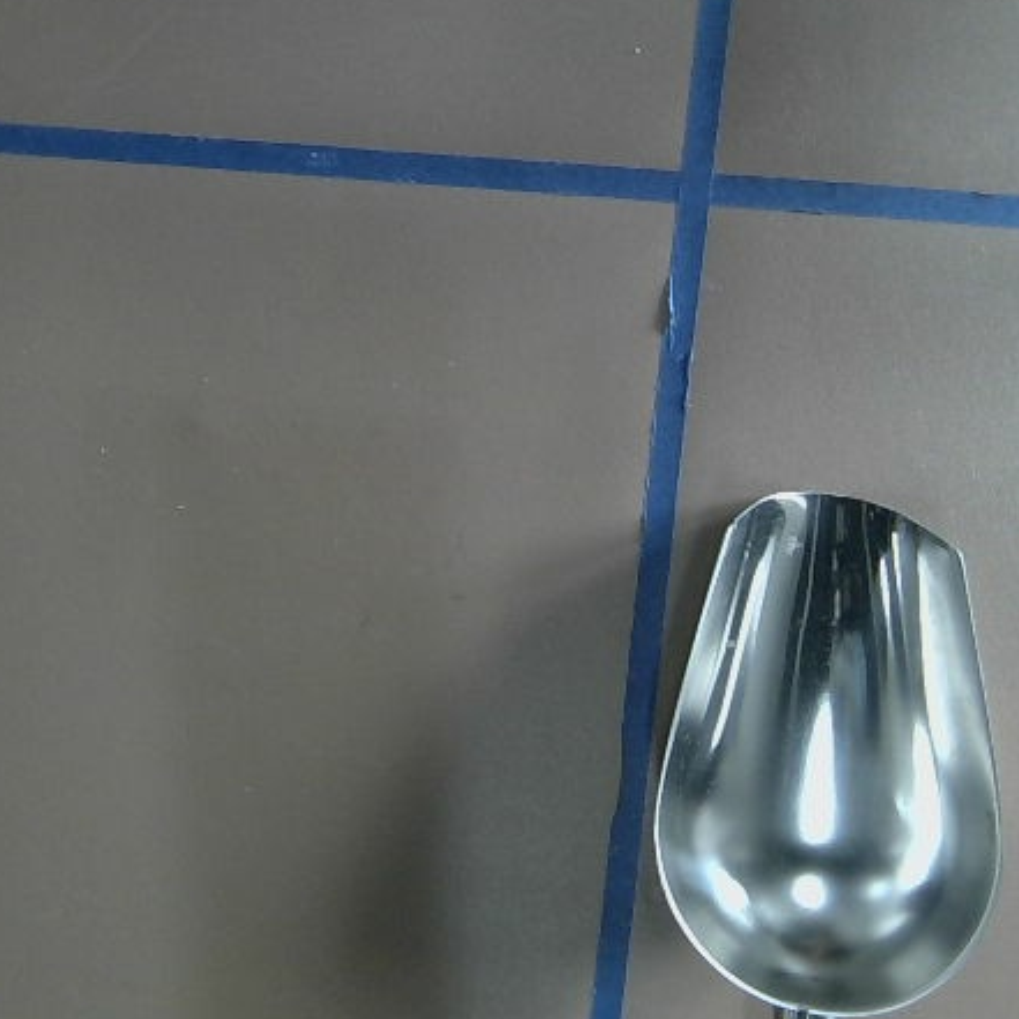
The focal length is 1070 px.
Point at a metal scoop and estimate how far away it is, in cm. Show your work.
Pixel: (830, 772)
Endpoints: (664, 756), (992, 756)
Apparent size = 992 - 664 = 328 px
Physical size: about 9.7 cm
Distance = focal length * physical size / apparent size = 1070 * 9.7 / 328 = 31.6 cm
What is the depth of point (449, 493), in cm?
35.2
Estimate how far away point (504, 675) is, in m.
0.353
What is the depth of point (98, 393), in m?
0.360
